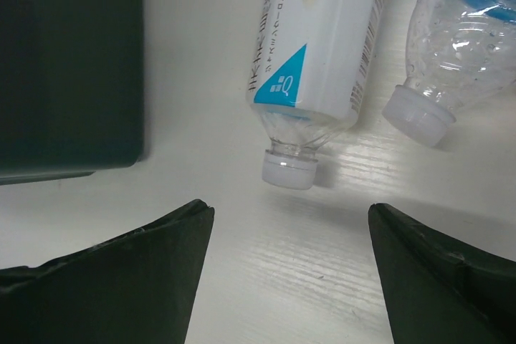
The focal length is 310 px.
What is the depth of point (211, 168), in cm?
22.8
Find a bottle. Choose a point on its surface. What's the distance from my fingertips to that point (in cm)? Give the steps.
Where the fingertips would meet: pixel (289, 208), depth ≈ 14.9 cm
Bottle: pixel (316, 34), depth ≈ 14.0 cm
Ahead = object depth - fingertip depth = 14.0 - 14.9 = -0.9 cm
Right of the fingertips ≈ 1.2 cm
Down from the fingertips ≈ -8.0 cm
Distance = √(ahead² + right² + down²) = √((-0.9)² + 1.2² + (-8.0)²) = 8.1 cm
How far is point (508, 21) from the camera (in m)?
0.127
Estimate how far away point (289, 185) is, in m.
0.166
